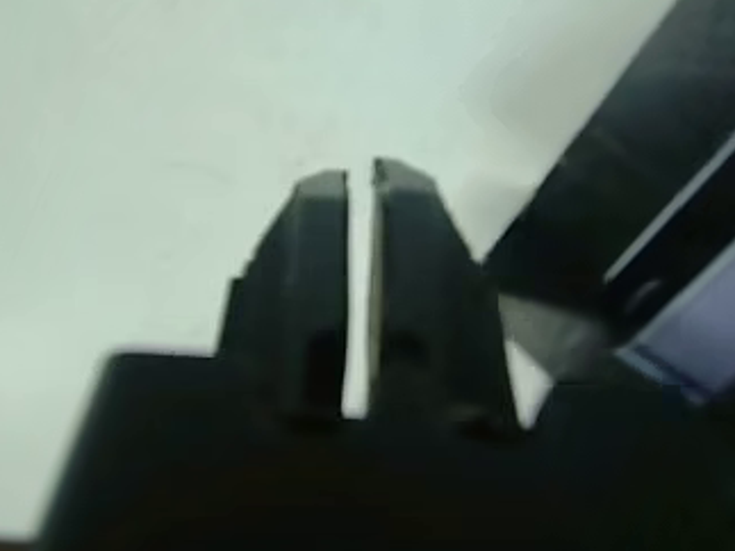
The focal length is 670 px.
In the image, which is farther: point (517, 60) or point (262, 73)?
point (262, 73)

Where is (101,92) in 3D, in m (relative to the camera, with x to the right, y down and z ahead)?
(-0.078, -0.054, 0.193)

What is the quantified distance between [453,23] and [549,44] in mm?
19

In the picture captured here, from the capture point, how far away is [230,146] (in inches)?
6.62

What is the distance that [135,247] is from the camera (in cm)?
20.3

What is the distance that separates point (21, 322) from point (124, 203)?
9.1cm

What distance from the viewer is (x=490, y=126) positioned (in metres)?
0.128

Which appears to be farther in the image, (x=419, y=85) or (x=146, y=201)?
(x=146, y=201)

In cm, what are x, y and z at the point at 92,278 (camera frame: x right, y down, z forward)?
(-9.1, 0.1, 22.0)

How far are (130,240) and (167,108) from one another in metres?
0.046

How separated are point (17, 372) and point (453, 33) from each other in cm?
23.0

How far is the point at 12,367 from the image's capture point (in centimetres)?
27.2

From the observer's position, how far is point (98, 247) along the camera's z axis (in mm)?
214

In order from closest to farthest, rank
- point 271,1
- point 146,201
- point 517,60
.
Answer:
point 517,60 → point 271,1 → point 146,201

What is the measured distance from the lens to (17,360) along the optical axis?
267mm

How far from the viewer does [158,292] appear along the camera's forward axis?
0.662ft

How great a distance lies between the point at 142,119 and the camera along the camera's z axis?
0.185m

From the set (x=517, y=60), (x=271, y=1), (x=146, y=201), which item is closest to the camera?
(x=517, y=60)

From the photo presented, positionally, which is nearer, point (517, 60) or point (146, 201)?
point (517, 60)

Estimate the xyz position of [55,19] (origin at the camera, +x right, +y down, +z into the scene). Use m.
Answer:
(-0.094, -0.077, 0.197)

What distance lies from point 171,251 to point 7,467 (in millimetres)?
177

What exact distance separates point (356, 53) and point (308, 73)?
1.4 centimetres

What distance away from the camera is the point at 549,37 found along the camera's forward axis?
0.383 feet
